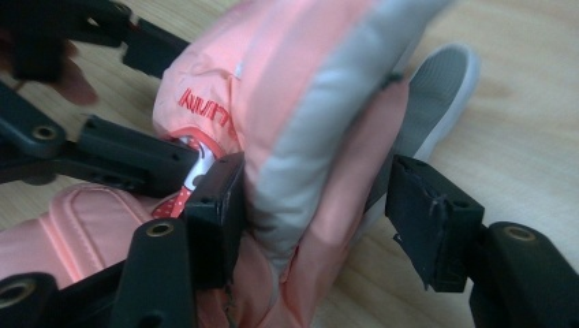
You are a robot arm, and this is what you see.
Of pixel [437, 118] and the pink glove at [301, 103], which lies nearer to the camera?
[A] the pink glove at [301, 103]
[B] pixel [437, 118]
[A] the pink glove at [301, 103]

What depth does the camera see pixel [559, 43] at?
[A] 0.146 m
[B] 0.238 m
[A] 0.146 m

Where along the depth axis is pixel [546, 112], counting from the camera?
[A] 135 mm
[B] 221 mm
[A] 135 mm

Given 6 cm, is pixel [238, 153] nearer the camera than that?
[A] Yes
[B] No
[B] No

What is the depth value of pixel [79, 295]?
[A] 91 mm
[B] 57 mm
[B] 57 mm

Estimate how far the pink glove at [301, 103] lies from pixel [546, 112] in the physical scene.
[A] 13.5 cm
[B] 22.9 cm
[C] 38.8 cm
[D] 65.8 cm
[A] 13.5 cm

